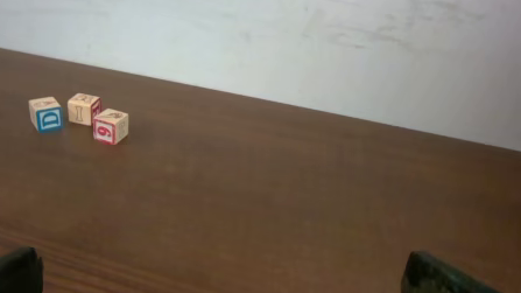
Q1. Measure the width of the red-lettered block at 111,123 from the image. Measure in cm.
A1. Approx. 4.1 cm

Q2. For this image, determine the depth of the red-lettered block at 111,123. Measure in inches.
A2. Approx. 17.5 in

